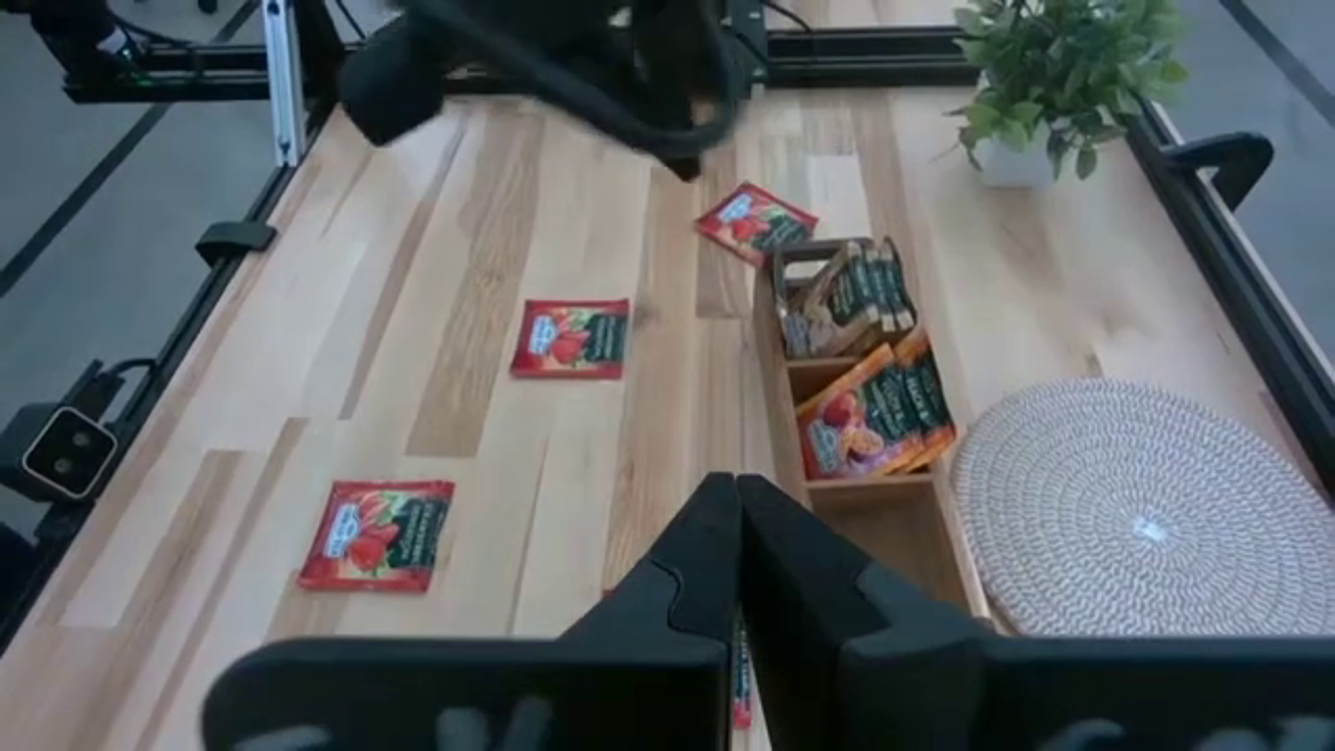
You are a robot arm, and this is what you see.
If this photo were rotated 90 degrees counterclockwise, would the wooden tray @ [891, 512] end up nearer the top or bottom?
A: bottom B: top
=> B: top
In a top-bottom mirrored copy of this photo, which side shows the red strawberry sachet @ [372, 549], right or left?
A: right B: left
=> B: left
